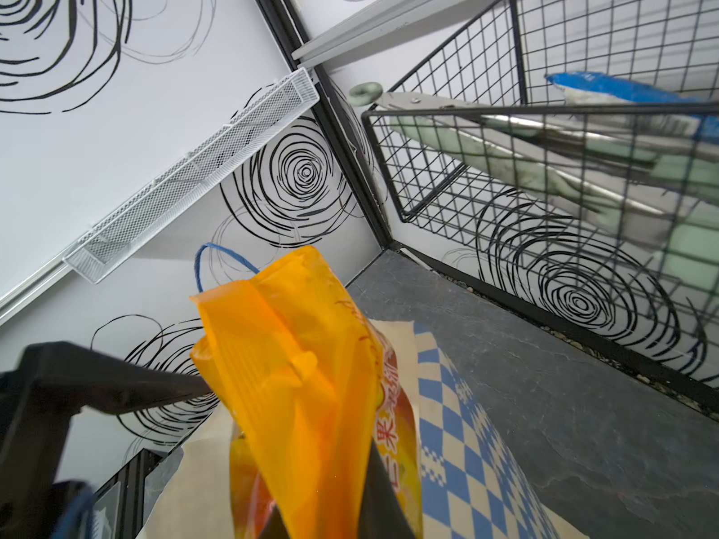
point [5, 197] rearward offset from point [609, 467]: 64 millimetres.
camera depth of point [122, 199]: 480 millimetres.
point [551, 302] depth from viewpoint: 486 millimetres.
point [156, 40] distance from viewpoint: 440 millimetres.
